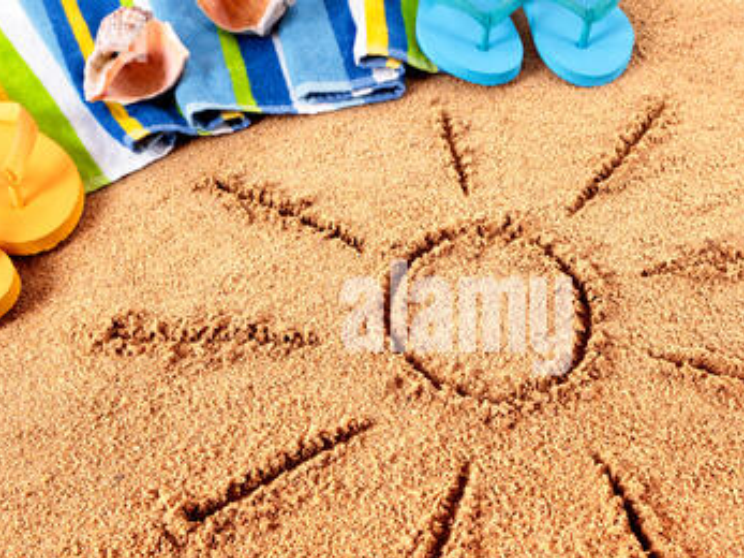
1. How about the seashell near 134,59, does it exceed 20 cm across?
No
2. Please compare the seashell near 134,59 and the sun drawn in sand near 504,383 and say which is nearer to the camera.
The sun drawn in sand.
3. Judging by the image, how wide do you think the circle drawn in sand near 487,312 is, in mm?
Close to 151 mm.
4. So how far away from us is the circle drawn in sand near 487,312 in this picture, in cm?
Roughly 75 cm from the viewpoint.
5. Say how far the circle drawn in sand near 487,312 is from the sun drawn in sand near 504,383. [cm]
About 6 cm, straight-line.
